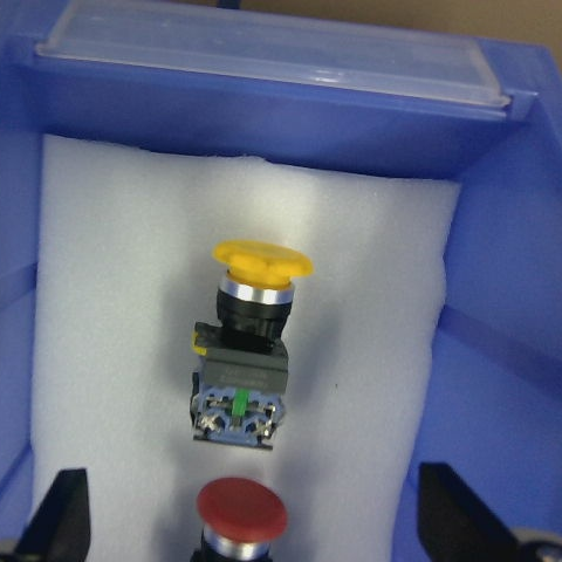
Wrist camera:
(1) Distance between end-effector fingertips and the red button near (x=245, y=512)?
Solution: About 7.3 centimeters.
